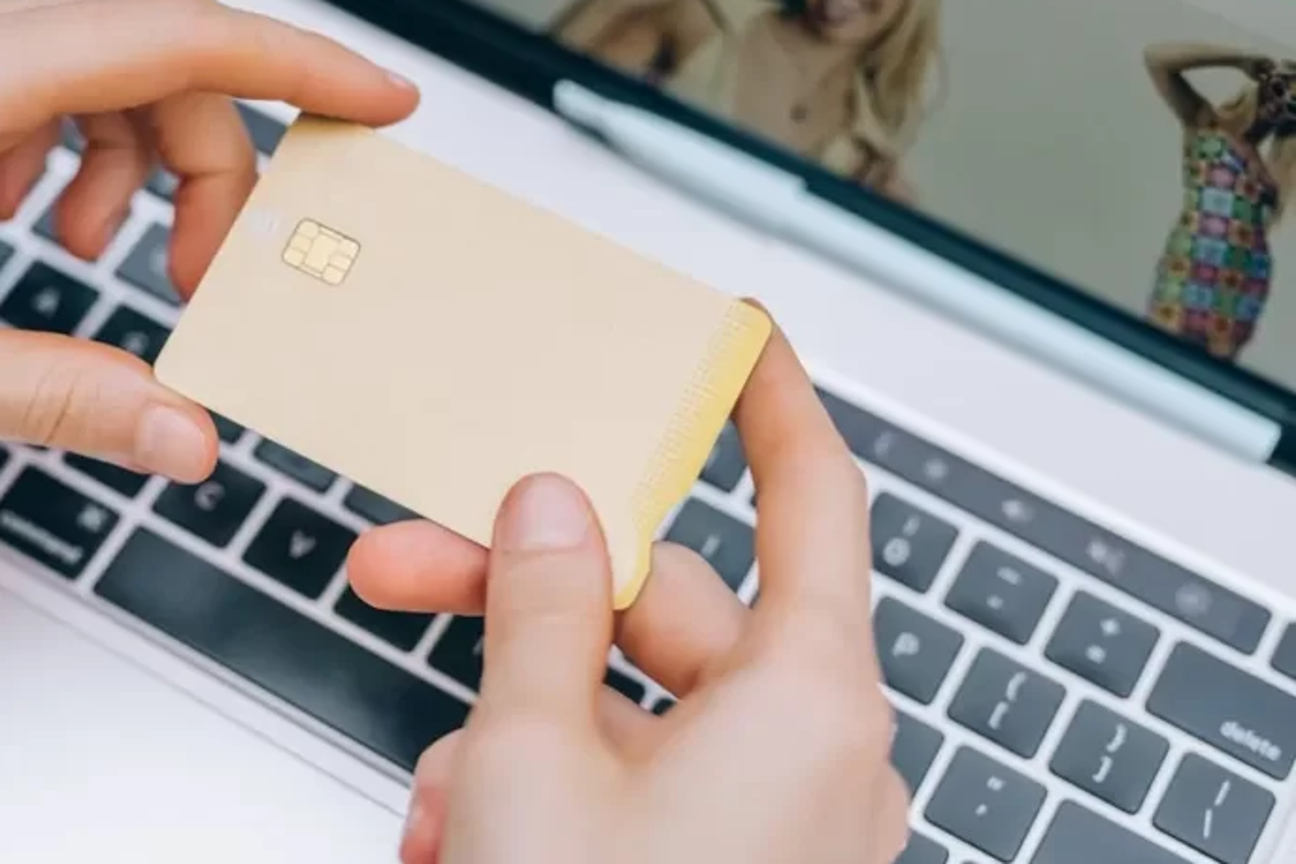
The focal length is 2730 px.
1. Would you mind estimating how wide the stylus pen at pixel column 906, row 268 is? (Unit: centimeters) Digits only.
0.8
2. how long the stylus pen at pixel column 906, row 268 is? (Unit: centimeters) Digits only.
14.9
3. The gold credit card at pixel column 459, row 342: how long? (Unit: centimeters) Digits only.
8.8
